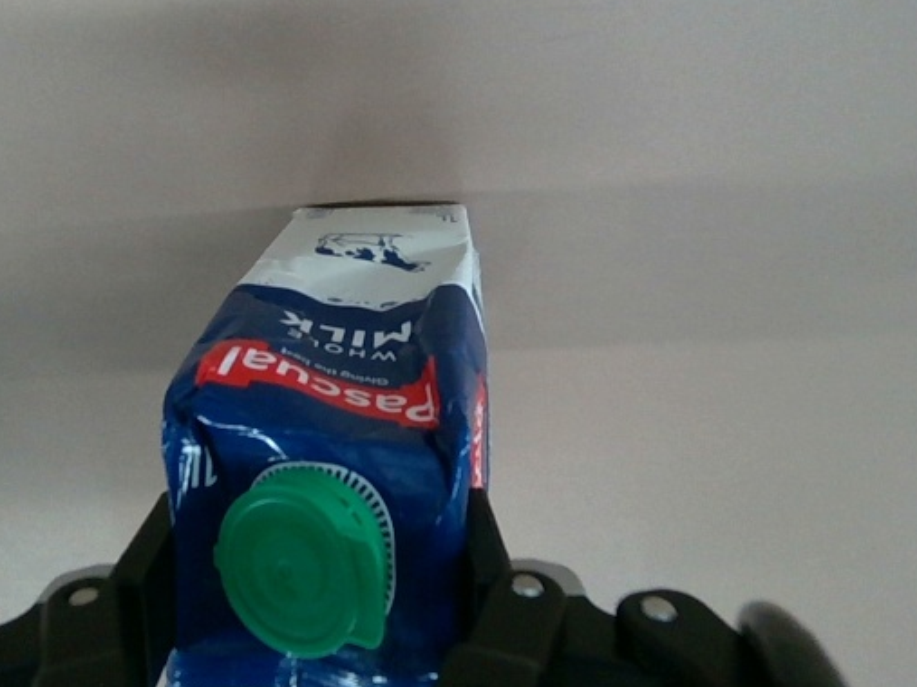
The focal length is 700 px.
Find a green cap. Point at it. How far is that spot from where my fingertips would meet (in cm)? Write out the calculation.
Where the fingertips would meet: pixel (323, 518), depth ≈ 16.4 cm
Green cap: pixel (302, 559), depth ≈ 11.7 cm
Ahead = object depth - fingertip depth = 11.7 - 16.4 = -4.7 cm
Right of the fingertips ≈ 0.0 cm
Down from the fingertips ≈ -1.0 cm
Total distance = √(ahead² + right² + down²) = √((-4.7)² + 0.0² + (-1.0)²) = 4.8 cm
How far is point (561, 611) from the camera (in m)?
0.107
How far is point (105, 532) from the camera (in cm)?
39.8
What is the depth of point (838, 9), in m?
0.262
